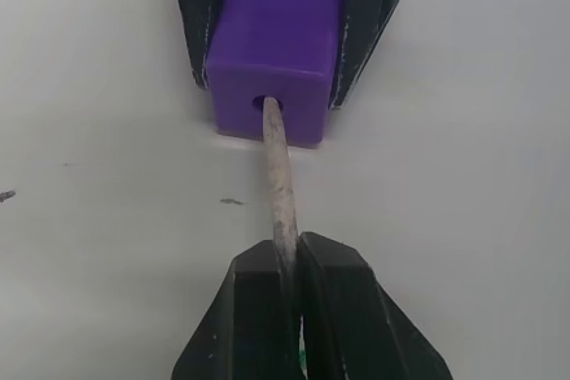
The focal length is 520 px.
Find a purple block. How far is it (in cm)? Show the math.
Position in the image: (273, 47)
Opposite edges: (210, 47), (334, 65)
Apparent size = sqrt((334 - 210)^2 + (65 - 47)^2) = 125 px
Actual size ≈ 2.7 cm
Depth = focal length * actual size / apparent size = 520 * 2.7 / 125 = 11.2 cm
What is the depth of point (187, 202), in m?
0.13
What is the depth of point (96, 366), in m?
0.12
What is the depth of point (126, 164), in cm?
14.0
